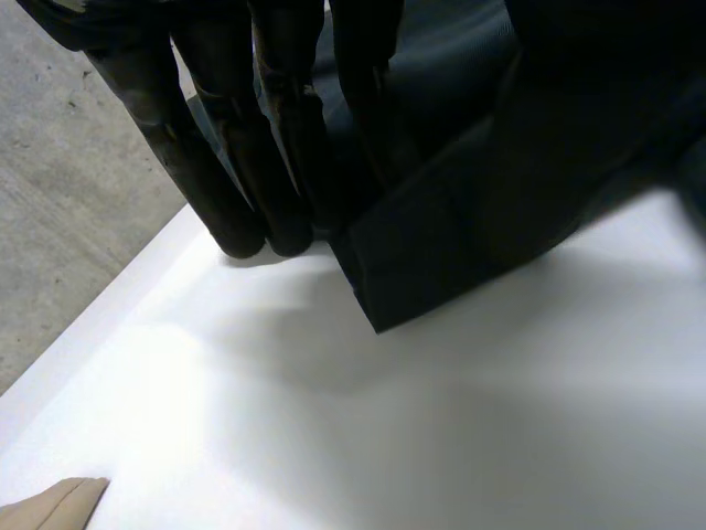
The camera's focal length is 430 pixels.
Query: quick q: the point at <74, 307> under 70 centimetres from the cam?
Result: yes
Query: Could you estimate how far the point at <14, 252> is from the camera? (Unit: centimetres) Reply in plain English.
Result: The range from the camera to the point at <14, 252> is 41.3 centimetres.
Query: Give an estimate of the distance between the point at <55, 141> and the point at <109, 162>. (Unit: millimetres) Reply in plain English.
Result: Measured in 3D, the distance from the point at <55, 141> to the point at <109, 162> is 52 millimetres.
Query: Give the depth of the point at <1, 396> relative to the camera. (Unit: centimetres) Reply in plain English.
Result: Measured from the camera, the point at <1, 396> is 38.6 centimetres away.
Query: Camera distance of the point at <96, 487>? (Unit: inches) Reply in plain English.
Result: The range from the camera to the point at <96, 487> is 6.4 inches.
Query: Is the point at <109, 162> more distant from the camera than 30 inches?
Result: no
